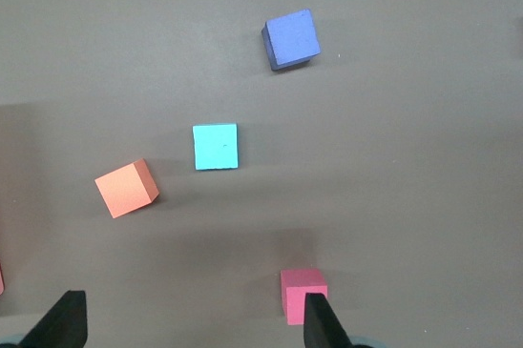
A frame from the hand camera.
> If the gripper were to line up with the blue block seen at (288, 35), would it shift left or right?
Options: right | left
right
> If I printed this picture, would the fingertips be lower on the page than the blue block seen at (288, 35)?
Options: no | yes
yes
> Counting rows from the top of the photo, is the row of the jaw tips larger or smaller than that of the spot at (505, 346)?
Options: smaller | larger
smaller
